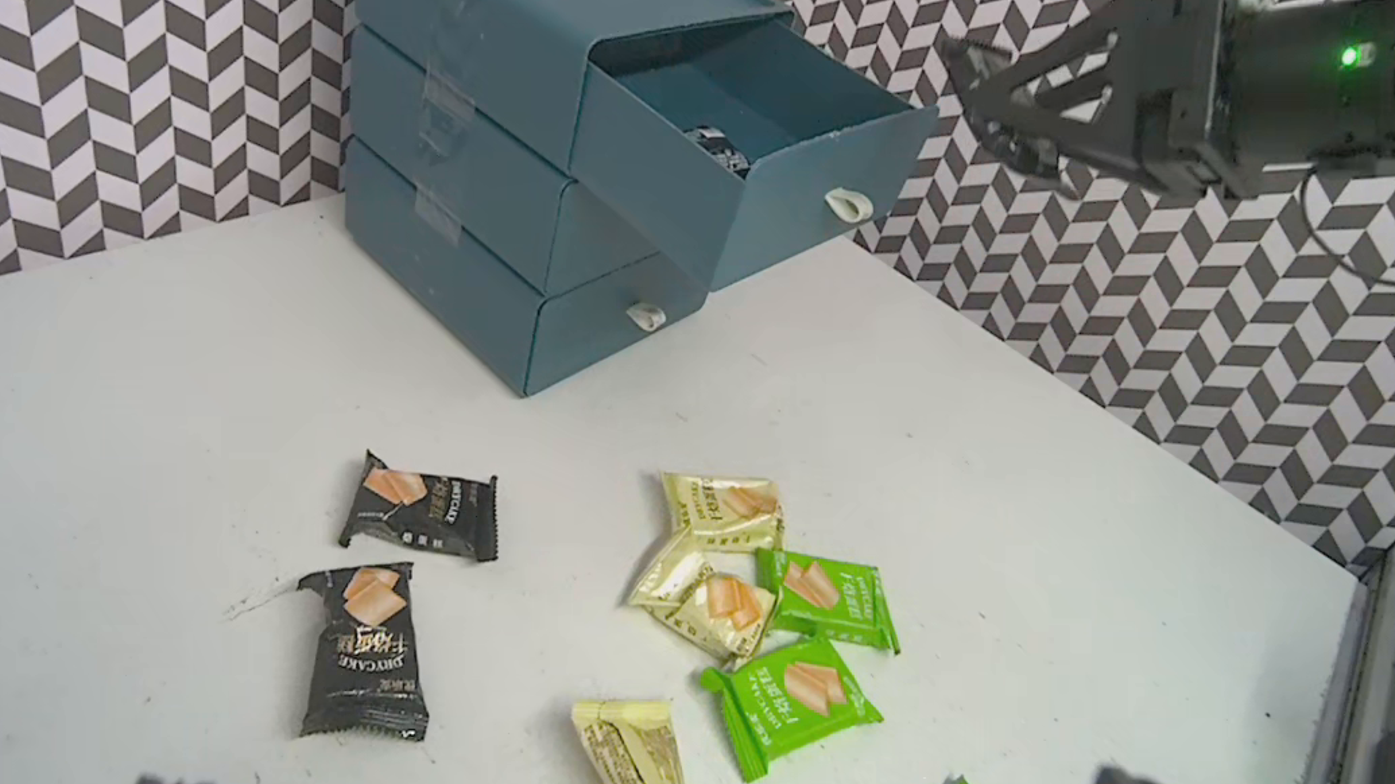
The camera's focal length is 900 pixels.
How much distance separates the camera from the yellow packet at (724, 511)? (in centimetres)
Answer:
About 52.9cm.
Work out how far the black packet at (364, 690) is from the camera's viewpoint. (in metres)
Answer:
About 0.394m.
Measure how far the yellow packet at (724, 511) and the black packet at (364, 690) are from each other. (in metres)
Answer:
About 0.226m.
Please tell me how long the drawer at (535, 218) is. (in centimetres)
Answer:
About 20.5cm.
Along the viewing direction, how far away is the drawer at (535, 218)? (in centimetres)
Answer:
About 51.6cm.
